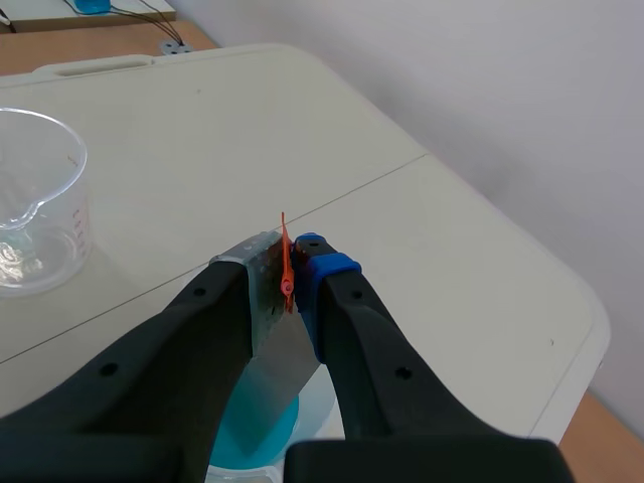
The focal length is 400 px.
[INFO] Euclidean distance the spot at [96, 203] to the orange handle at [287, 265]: 255 millimetres
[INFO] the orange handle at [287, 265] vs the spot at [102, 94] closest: the orange handle at [287, 265]
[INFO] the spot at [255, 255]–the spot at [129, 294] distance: 202 millimetres
